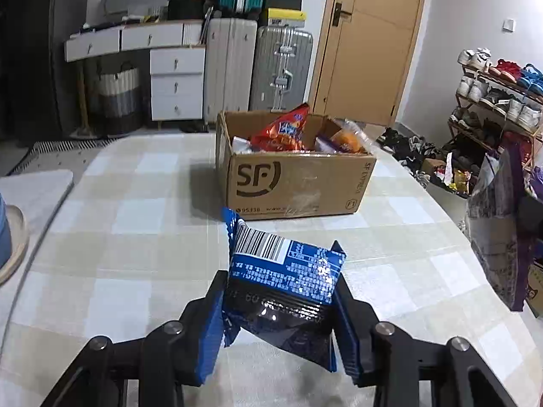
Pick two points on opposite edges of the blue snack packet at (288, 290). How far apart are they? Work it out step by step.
Physical span ≈ 4.4 cm
Opposite edges: (227, 285), (332, 294)
Span in pixels = √((332 - 227)² + (294 - 285)²) = 105 px
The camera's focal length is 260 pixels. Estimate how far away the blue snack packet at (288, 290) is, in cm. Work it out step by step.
Distance = focal length × physical span / span in pixels = 260 × 4.4 / 105 = 10.9 cm
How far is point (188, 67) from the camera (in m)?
1.438
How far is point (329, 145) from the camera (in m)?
0.390
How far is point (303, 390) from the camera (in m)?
0.209
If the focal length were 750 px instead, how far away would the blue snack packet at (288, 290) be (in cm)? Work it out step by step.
Distance = focal length × physical span / span in pixels = 750 × 4.4 / 105 = 31.4 cm
